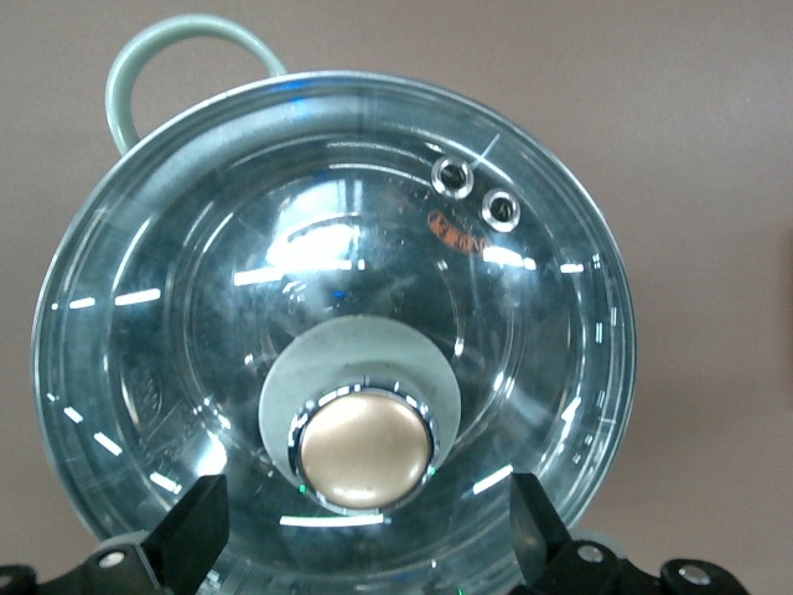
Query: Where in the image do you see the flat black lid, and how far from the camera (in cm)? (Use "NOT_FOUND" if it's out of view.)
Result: NOT_FOUND
